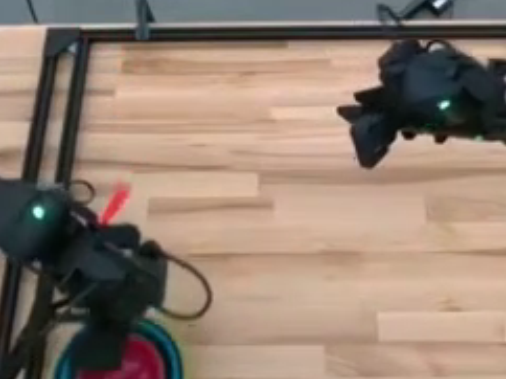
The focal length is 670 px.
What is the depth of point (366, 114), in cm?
74.2
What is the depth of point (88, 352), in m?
0.739
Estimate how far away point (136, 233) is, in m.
0.847
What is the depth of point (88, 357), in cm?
73.6
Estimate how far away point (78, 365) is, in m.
0.733
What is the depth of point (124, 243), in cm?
82.8
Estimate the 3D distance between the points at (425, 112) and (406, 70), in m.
0.052
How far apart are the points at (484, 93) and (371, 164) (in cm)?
15.0
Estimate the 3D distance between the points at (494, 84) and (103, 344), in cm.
51.1
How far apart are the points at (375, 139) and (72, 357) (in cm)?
41.4
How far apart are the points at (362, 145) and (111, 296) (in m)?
0.302
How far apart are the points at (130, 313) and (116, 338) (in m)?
0.091
